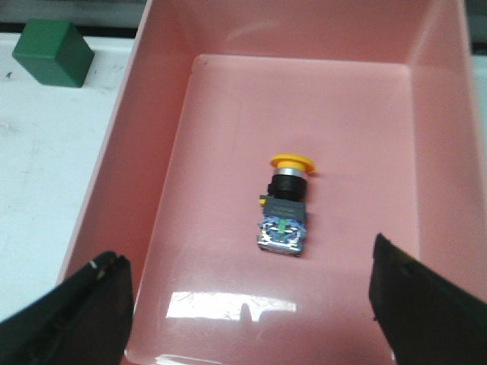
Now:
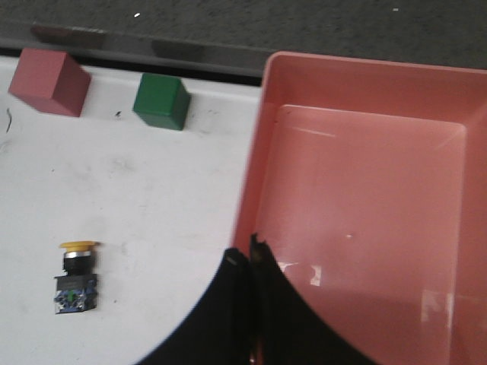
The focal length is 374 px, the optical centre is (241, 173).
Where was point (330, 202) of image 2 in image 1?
[252, 159]
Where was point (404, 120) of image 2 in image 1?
[339, 66]
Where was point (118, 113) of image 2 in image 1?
[9, 74]
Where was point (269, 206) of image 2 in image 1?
[177, 166]
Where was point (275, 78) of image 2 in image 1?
[175, 3]
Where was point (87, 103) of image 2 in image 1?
out of view
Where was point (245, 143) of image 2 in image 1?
hidden
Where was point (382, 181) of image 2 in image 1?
[314, 133]
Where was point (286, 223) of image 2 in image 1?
[197, 186]
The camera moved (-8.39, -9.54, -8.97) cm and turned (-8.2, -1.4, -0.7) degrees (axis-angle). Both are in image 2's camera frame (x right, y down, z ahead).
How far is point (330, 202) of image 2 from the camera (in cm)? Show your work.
Match in image 1: (252, 159)
Lens distortion: small
Without the rotation = (252, 159) rotated by (8.2, 1.4, 0.7) degrees = (262, 105)
Shift in y = 105 - 202 = -97 px
Pixels from centre = 105 - 173 = -68 px
Depth = (focal length * move down - pixels from centre * move ahead) / shift = (374 * (-9.54) - (-68) * (-8.97)) / (-97) = (-3567.96 - 609.96) / (-97) = -4177.92 / (-97) = 43.1 cm
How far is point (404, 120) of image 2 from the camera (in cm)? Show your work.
Match in image 1: (339, 66)
Lens distortion: small
Without the rotation = (339, 66) rotated by (8.2, 1.4, 0.7) degrees = (356, 6)
Shift in y = 6 - 120 = -114 px
Pixels from centre = 6 - 173 = -167 px
Depth = (focal length * move down - pixels from centre * move ahead) / shift = (374 * (-9.54) - (-167) * (-8.97)) / (-114) = (-3567.96 - 1497.99) / (-114) = -5065.95 / (-114) = 44.4 cm
